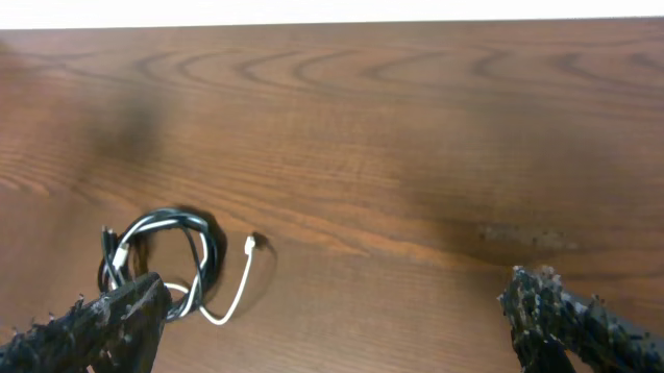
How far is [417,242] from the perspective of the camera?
0.330m

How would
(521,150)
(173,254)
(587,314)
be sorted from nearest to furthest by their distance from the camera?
(587,314), (521,150), (173,254)

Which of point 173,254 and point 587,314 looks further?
point 173,254

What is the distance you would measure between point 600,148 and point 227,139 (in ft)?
1.385

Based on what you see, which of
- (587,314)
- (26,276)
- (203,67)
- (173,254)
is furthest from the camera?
(203,67)

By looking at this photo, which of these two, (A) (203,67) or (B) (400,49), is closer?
(B) (400,49)

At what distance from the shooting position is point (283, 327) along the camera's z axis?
0.317 m

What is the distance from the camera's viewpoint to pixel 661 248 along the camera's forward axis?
0.286 m

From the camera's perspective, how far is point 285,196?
15.15 inches

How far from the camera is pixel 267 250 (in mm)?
357

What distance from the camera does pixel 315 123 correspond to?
42.7cm

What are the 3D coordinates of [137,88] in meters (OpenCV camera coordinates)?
(-0.314, -0.159, 0.538)

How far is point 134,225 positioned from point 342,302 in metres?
0.243

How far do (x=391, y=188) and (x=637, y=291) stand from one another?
221 mm

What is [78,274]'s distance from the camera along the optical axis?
391 millimetres

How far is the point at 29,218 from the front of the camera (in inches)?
17.69

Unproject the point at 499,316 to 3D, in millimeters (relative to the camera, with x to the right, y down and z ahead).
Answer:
(142, 110, 286)

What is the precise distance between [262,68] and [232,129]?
11.4 centimetres

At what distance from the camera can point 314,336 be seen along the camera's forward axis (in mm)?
308

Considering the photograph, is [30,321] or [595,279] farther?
[30,321]

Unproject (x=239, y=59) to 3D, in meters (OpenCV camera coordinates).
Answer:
(-0.143, -0.195, 0.518)

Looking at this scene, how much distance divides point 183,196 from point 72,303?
0.167 m

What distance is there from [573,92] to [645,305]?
0.227 m
